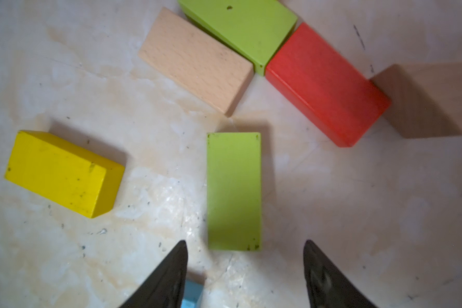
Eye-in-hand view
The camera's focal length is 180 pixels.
Q1. Would a 3cm advance along the gripper axis move the fingertips beyond the level of the tan block located at (214, 73)?
[1] Yes
[2] No
A1. 2

Q2. In the wrist camera image, which vertical direction is the tan block located at (214, 73) from the lime green block located at (233, 150)? Choose down or up.
[1] down
[2] up
A2. 2

Q3. Move the red block located at (311, 74), not the camera: which way, horizontally, gets it centred in the image?
[1] right
[2] left
A3. 2

Q4. Can you tell if the tan block located at (214, 73) is to the left of your hand?
[1] No
[2] Yes
A4. 2

Q5. To put the lime green block located at (233, 150) where the red block located at (311, 74) is, should it go right or left in the photo?
[1] right
[2] left
A5. 1

